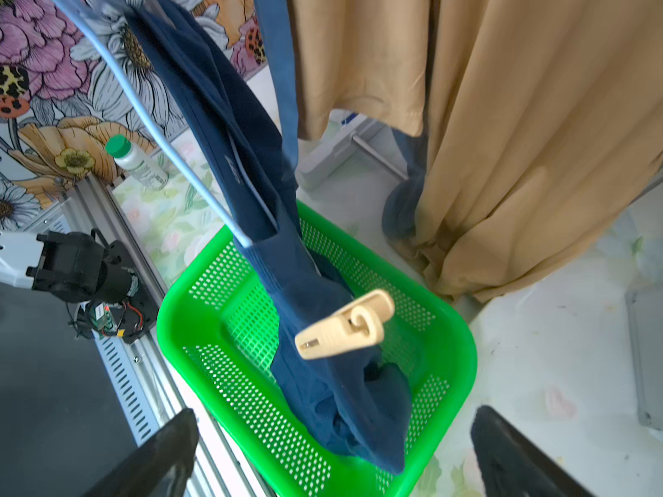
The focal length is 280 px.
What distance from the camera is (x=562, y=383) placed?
0.357 metres

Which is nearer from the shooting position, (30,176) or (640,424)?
(640,424)

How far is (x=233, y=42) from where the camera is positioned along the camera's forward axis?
2.232ft

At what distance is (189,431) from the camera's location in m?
0.085

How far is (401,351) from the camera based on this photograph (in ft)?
1.303

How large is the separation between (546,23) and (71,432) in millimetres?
733

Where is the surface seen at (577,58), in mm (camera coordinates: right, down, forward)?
(170, -122, 195)

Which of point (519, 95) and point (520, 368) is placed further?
point (520, 368)

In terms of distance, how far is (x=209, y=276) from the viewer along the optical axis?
41.4cm

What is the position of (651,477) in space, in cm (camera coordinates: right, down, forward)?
(37.4, 24.9, 31.0)

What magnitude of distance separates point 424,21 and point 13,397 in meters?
0.778

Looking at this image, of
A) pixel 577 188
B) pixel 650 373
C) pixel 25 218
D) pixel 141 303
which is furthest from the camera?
pixel 25 218

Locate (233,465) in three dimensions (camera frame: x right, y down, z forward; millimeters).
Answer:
(-140, 290, 388)

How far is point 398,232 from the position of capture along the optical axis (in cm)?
45.6

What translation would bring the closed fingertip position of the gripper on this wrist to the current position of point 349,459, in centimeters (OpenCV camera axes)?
(2.2, 20.9, 26.8)

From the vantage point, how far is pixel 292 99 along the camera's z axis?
0.617 feet

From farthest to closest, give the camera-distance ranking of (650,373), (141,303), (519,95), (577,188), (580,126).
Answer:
(141,303) → (650,373) → (577,188) → (580,126) → (519,95)

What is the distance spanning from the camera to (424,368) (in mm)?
378

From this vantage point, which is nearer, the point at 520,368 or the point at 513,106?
the point at 513,106

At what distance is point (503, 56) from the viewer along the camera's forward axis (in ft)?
0.595

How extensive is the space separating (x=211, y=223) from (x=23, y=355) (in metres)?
0.404

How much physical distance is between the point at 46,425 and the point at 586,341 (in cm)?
83.7

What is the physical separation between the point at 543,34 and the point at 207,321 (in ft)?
1.568

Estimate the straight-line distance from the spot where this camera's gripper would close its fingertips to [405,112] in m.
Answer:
0.205

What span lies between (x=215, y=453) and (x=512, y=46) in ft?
1.757

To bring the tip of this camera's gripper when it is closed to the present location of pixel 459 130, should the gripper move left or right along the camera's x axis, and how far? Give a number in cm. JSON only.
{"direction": "right", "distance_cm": 10.1}

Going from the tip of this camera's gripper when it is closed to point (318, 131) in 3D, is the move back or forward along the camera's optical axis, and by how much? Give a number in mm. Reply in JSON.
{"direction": "forward", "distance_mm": 128}
